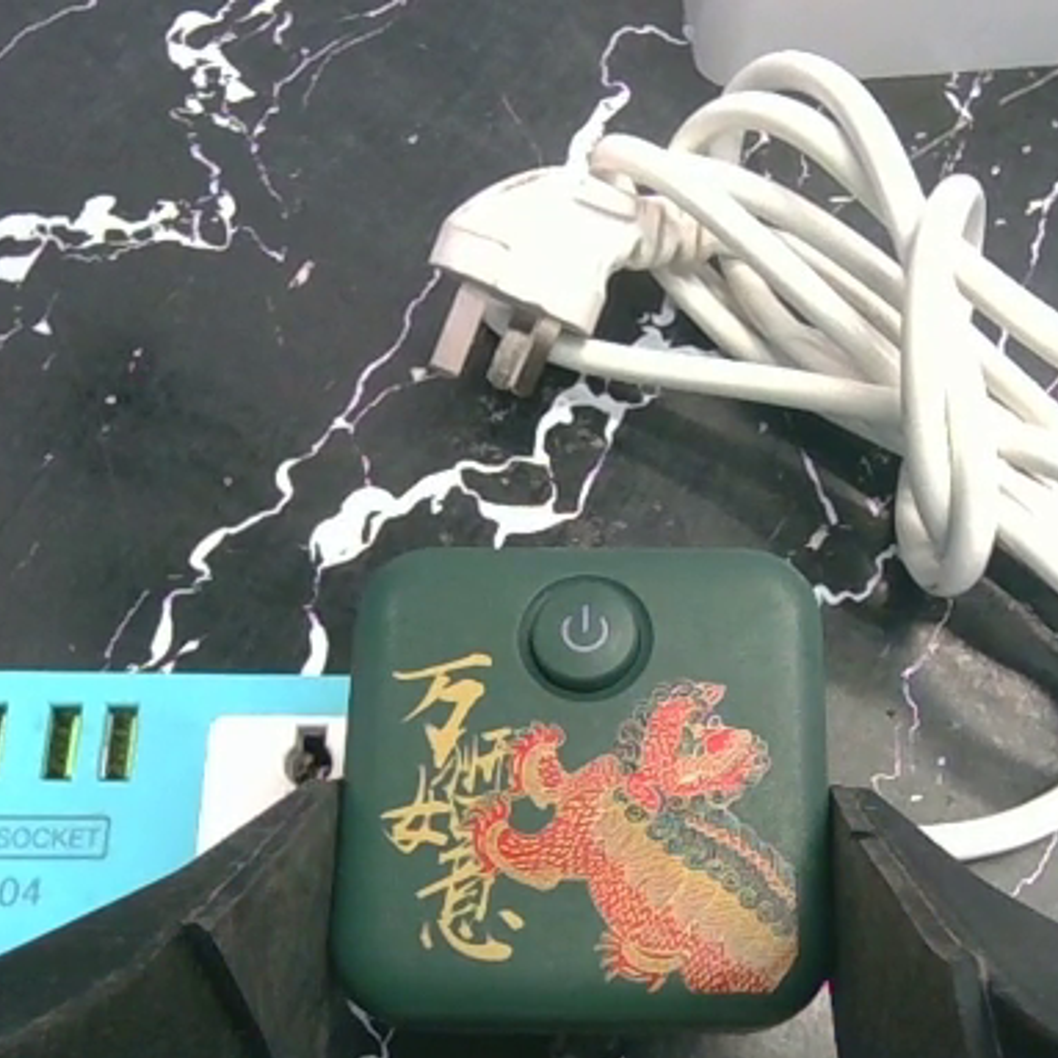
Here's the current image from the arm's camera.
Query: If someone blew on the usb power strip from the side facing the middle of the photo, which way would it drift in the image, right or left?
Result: Left.
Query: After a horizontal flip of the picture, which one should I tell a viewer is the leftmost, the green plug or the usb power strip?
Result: The green plug.
